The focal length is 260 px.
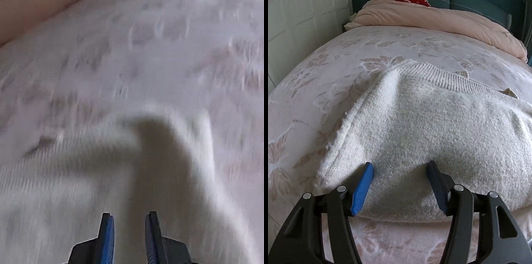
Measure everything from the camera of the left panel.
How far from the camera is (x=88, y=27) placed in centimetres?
62.2

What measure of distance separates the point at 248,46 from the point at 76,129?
282 mm

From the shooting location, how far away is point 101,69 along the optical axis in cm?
43.6

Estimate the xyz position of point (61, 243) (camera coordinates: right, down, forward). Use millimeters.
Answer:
(-68, 107, 229)

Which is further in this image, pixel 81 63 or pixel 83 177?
pixel 81 63

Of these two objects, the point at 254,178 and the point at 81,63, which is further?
the point at 81,63

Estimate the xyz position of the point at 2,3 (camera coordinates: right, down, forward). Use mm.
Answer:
(-492, -511, 829)

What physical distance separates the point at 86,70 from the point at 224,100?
260 mm

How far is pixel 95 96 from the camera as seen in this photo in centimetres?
38.3

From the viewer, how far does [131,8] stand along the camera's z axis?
622mm

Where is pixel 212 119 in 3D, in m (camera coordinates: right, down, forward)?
(0.088, -0.014, 0.277)

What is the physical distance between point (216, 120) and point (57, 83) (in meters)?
0.303

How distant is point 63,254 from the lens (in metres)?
0.220

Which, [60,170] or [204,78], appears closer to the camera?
[60,170]

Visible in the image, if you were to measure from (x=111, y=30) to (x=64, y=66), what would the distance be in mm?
137

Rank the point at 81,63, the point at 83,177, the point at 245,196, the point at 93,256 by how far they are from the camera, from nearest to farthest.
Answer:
the point at 93,256 < the point at 245,196 < the point at 83,177 < the point at 81,63

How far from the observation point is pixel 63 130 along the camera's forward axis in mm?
353

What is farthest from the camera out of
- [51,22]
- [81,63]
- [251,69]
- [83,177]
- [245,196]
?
[51,22]

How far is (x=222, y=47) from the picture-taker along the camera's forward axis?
0.371m

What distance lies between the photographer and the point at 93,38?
54.7 cm

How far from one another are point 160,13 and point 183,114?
340 mm

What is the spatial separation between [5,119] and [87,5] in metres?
0.532

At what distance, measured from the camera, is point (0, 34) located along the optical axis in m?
0.847
